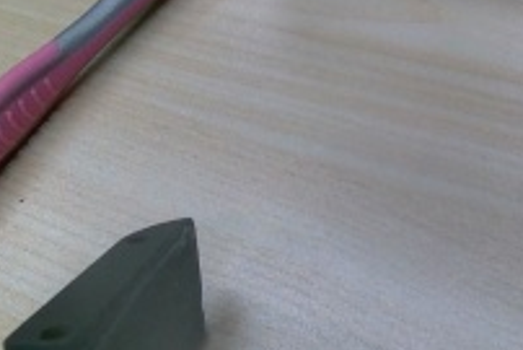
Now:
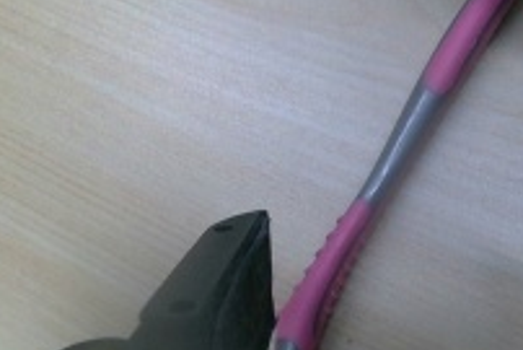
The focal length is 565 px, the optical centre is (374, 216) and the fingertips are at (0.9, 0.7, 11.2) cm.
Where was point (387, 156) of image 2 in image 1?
[96, 9]
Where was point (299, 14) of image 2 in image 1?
out of view
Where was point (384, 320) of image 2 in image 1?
[70, 177]
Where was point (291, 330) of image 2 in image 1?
out of view
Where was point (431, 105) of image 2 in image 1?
out of view
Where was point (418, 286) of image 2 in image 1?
[116, 143]
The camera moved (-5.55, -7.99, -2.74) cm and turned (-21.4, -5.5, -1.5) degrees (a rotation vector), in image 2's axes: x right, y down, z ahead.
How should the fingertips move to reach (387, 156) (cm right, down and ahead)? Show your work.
In image 1: (96, 9)
Lens distortion: small
Without the rotation = (96, 9) rotated by (21.4, 5.5, 1.5) degrees = (112, -274)
Disparity in y = -274 - 156 = -430 px
Pixels from centre = -274 - 216 = -490 px
Depth = (focal length * move down - pixels from centre * move ahead) / disparity = (565 * (-7.99) - (-490) * (-2.74)) / (-430) = (-4514.35 - 1342.6) / (-430) = -5856.95 / (-430) = 13.6 cm
Right of the camera = (x - centre x) * depth / focal length = (387 - 374) * 13.6 / 565 = 0.3 cm
Down from the camera = (y - centre y) * depth / focal length = (156 - 216) * 13.6 / 565 = -1.4 cm
Offset = (right, down, depth) - fingertips = (0.3, -1.4, 13.6) - (0.9, 0.7, 11.2) = (-0.6, -2.1, 2.4) cm
Would the fingertips close on that exact spot? no
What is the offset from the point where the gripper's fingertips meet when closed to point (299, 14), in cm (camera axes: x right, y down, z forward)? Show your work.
In image 1: out of view, so can't triangulate
Depth by eye ~ 15.4 cm
Right of the camera = (x - centre x) * depth / focal length = (299 - 374) * 15.4 / 565 = -2.0 cm
Down from the camera = (y - centre y) * depth / focal length = (14 - 216) * 15.4 / 565 = -5.5 cm
Offset = (right, down, depth) - fingertips = (-2.0, -5.5, 15.4) - (0.9, 0.7, 11.2) = (-2.9, -6.2, 4.2) cm
Would the fingertips close on that exact spot? no
